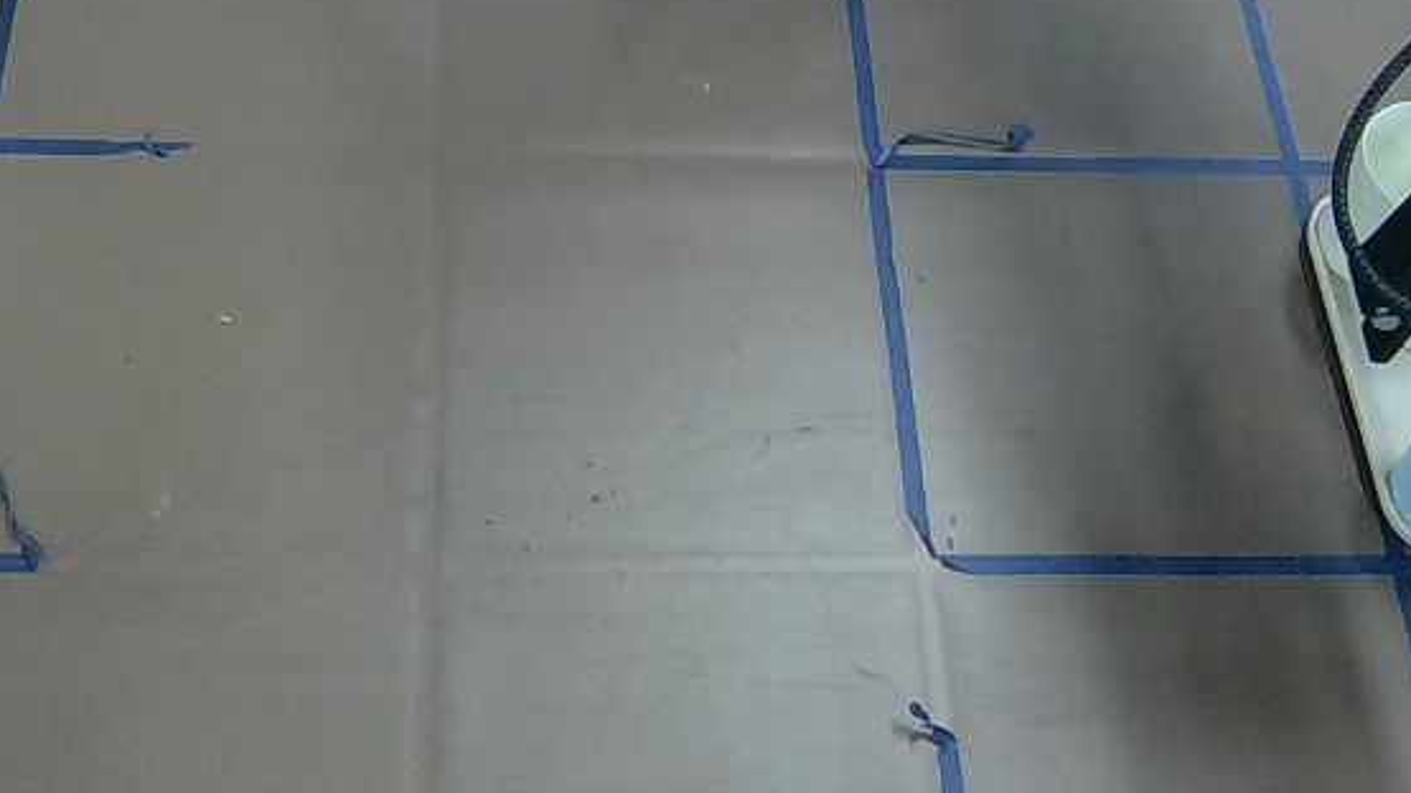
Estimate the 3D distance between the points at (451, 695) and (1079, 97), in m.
0.497
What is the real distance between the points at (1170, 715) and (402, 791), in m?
0.361
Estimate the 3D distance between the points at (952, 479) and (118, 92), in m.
0.497
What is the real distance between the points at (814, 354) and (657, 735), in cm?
21.7
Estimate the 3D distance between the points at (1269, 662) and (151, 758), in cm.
52.9
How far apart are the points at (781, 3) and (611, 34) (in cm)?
10.4
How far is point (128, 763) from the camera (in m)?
0.800
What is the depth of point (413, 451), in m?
0.879
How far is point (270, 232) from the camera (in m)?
0.941
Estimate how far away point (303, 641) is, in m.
0.832
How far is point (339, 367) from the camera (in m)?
0.902
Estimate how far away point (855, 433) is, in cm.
90.0
